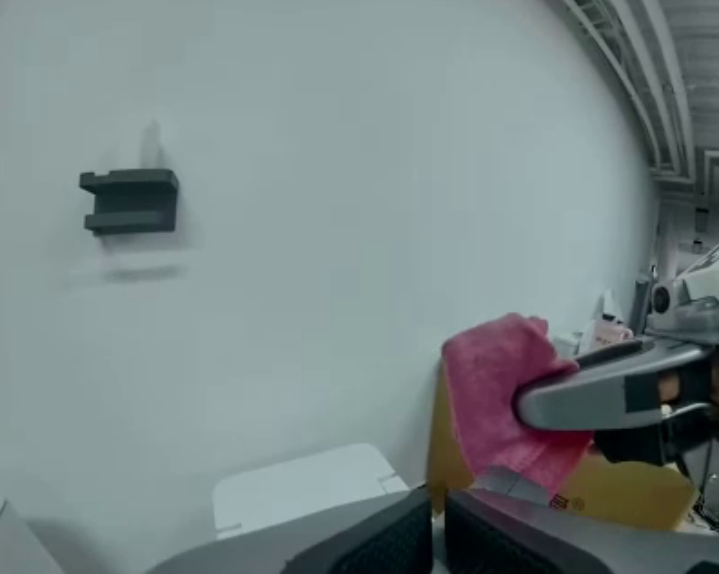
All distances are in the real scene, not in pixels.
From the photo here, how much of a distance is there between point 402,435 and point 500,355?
83.5 cm

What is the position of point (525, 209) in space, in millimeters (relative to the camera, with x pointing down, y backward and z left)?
(-346, -988, -641)

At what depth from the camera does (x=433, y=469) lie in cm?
87.5

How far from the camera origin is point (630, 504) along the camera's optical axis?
262 mm

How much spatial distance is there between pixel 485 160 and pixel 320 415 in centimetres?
95.2

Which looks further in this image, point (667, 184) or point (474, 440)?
point (667, 184)

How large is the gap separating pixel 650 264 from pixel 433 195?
3.595 meters

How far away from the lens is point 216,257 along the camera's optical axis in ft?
1.911

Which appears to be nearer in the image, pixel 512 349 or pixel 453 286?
pixel 512 349

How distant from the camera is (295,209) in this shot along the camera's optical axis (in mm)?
640

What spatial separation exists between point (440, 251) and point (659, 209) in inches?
155.34

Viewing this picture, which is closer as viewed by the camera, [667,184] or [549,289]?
[549,289]

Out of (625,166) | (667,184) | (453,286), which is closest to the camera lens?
(453,286)

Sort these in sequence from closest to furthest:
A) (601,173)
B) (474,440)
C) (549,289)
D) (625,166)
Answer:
1. (474,440)
2. (549,289)
3. (601,173)
4. (625,166)

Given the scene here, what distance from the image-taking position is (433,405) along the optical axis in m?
0.881

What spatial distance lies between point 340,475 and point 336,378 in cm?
25.1

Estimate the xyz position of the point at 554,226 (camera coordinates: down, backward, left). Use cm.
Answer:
(-33.9, -110.2, -88.6)

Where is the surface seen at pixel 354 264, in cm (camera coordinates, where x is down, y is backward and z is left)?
(-5.7, -71.4, 1.2)

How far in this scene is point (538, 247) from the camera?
1061mm

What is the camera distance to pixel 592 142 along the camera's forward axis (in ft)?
3.966

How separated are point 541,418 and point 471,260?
2.773ft

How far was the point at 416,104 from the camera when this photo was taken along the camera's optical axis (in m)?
0.730

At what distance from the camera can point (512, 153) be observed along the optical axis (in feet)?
3.013
